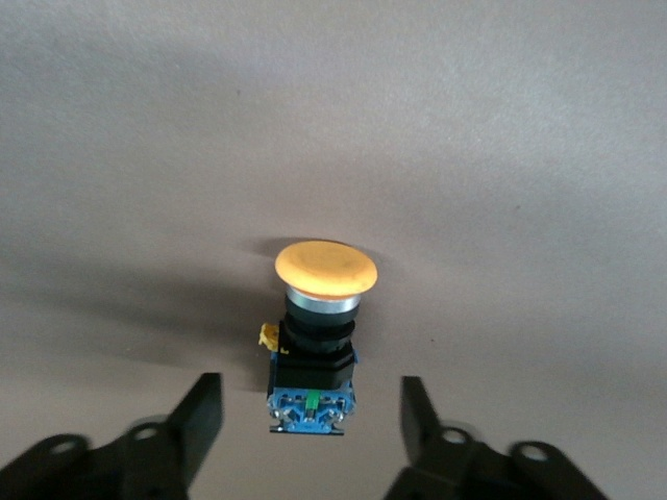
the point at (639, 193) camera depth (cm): 17.7
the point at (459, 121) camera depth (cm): 15.9
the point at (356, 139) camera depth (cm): 15.7
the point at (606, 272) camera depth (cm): 18.9
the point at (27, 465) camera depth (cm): 9.6
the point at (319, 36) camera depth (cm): 14.4
